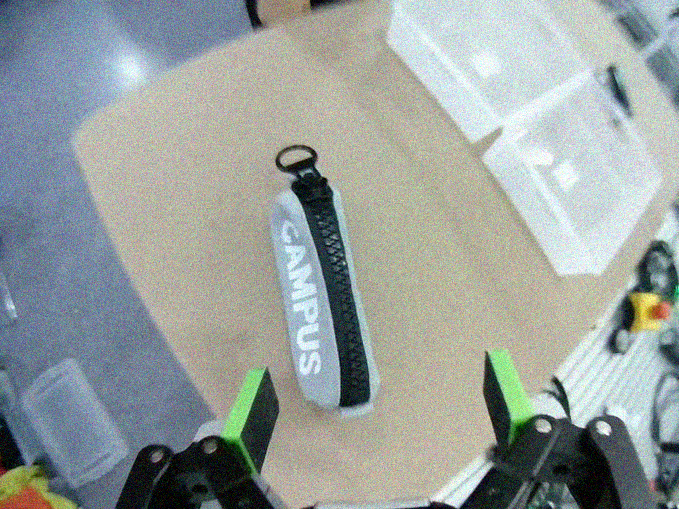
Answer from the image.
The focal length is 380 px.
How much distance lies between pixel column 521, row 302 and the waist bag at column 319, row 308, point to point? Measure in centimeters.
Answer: 27.4
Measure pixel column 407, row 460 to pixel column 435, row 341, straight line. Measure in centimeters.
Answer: 13.8
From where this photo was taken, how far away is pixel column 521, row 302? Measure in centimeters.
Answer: 45.0
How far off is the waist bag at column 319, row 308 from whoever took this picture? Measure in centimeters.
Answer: 33.3
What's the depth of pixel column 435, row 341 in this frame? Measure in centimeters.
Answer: 41.6
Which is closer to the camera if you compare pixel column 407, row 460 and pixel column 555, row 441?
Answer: pixel column 555, row 441
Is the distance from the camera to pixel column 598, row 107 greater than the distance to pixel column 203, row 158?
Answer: Yes.
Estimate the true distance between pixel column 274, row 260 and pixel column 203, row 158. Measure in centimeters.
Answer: 14.2
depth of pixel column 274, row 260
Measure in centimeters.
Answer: 39.7
